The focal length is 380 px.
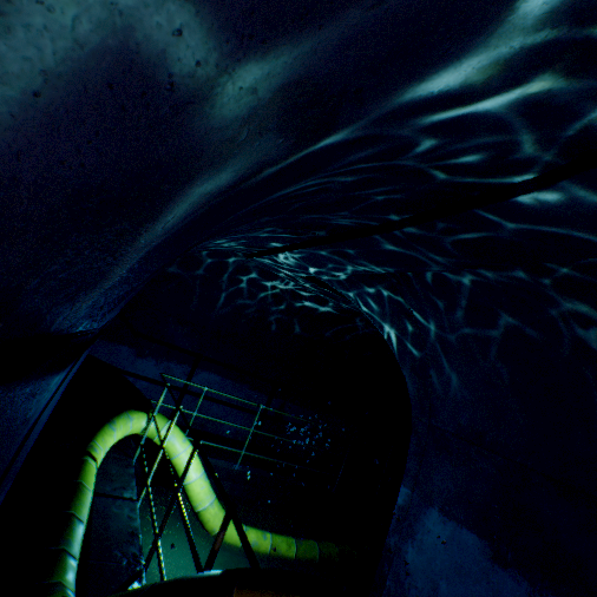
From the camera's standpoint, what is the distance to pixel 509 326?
3.90 m

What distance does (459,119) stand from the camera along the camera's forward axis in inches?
58.8

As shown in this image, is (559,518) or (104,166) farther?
(559,518)

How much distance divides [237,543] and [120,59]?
7.32 meters

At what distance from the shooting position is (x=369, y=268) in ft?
15.3

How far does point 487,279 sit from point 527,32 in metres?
2.97

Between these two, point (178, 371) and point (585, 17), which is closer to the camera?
point (585, 17)

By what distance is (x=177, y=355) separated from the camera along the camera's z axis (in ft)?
27.7

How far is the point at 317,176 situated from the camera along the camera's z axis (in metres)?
1.80

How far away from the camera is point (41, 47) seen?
1.45 feet

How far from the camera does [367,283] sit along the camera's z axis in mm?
5506

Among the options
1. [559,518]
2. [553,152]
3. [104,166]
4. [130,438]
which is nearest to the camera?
[104,166]

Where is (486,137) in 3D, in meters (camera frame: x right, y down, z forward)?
(0.88, -0.75, 1.73)

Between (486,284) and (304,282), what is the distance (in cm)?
380

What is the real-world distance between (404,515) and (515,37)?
5685mm

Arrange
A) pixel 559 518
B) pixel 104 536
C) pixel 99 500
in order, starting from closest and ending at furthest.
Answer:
pixel 559 518
pixel 104 536
pixel 99 500

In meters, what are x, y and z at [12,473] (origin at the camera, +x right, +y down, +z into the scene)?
(-1.45, 0.89, 1.96)

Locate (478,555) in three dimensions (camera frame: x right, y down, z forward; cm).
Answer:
(201, 285, 426)

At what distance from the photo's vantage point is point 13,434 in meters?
1.17

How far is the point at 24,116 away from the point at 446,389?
5.37m

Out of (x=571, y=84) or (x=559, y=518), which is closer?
(x=571, y=84)

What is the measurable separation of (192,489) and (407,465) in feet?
11.3

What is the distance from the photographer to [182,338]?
842 centimetres
